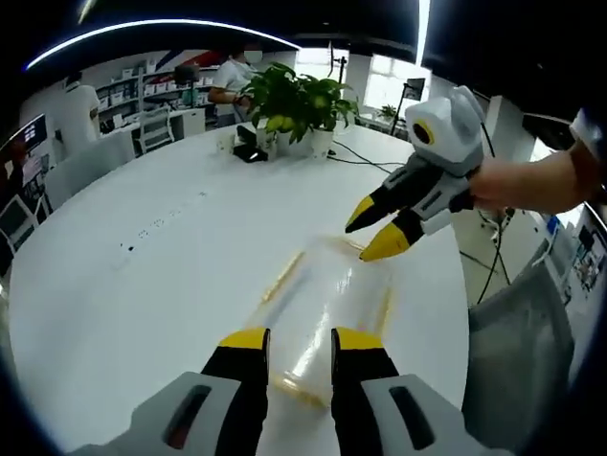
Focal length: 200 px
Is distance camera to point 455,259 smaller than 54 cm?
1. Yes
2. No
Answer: 1.
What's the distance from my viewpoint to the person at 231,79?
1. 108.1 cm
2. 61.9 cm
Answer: 1.
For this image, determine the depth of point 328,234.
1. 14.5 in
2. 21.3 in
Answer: 1.
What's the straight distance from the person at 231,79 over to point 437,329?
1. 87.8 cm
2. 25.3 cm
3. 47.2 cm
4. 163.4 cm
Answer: 4.
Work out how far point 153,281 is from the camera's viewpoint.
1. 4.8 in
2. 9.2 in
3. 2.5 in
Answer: 2.
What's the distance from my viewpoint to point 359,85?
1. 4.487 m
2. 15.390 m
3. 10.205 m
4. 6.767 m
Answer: 1.
